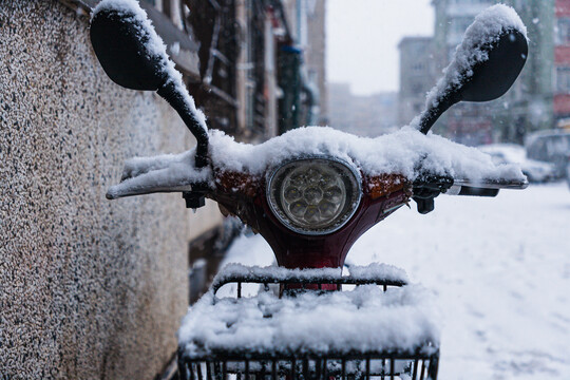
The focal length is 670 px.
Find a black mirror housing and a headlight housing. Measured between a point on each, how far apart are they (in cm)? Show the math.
Black mirror housing: at (126, 51), depth: about 99.9 cm
Headlight housing: at (314, 194), depth: about 106.2 cm
Difference across the image: about 35.7 cm
Depth difference = 106.2 - 99.9 = 6.3 cm
Straight-line distance = sqrt(difference across the image^2 + depth difference^2) = sqrt(35.7^2 + 6.3^2) = 36.3 cm
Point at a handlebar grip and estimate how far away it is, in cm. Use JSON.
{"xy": [472, 191], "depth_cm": 121.2}
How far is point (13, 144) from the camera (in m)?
1.134
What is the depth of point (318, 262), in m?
1.116
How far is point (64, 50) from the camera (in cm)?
132.3
